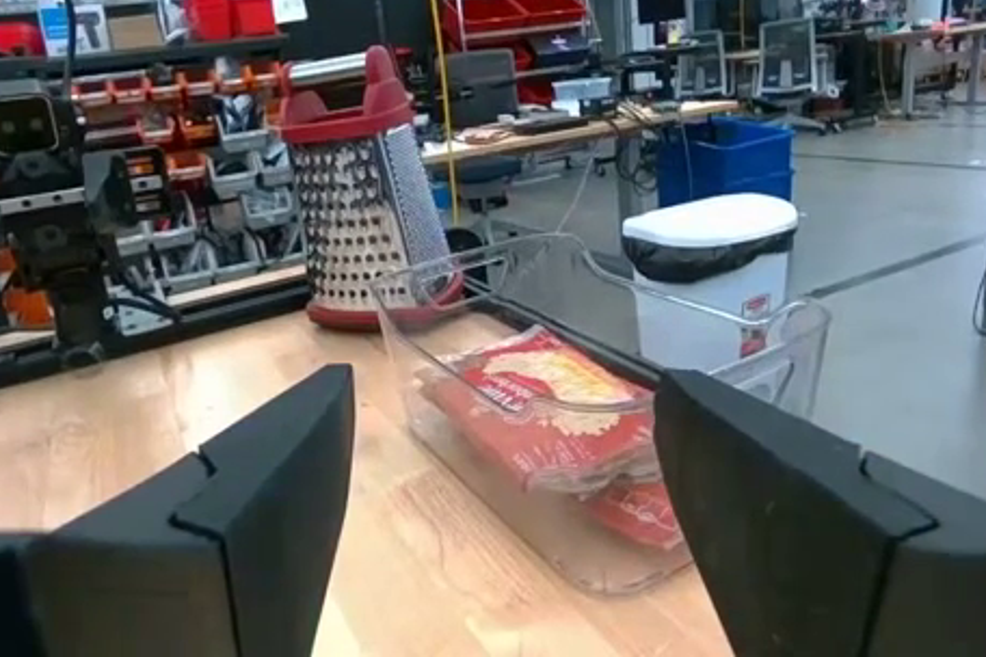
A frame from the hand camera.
By how much, and which way, is the red packet at 567,450 off to the side of the gripper?
[A] right: 6 centimeters [B] left: 6 centimeters
A
What's the approach distance from the fingertips to the red packet at 567,450?
[A] 22 centimeters [B] 43 centimeters
A
Q: Based on the wrist camera image, which vertical direction must the end effector shift to point directly at the red packet at 567,450?
[A] up [B] down
B
